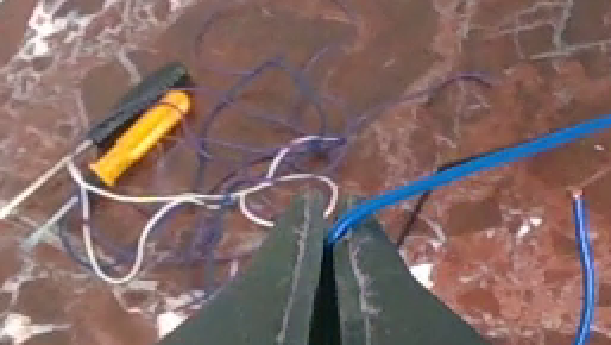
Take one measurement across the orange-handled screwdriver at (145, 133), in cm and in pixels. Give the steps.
Physical size ~ 7.4 cm
Edges: (99, 178), (186, 94)
Size in pixels = sqrt((186 - 99)**2 + (178 - 94)**2) = 121 px
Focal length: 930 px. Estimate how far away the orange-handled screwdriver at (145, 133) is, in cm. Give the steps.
Distance = focal length * physical size / size in pixels = 930 * 7.4 / 121 = 56.9 cm
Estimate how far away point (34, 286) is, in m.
0.540
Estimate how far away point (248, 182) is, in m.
0.550
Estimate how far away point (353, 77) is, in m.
0.577
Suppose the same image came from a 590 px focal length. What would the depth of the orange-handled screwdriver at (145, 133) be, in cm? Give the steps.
Distance = focal length * physical size / size in pixels = 590 * 7.4 / 121 = 36.1 cm
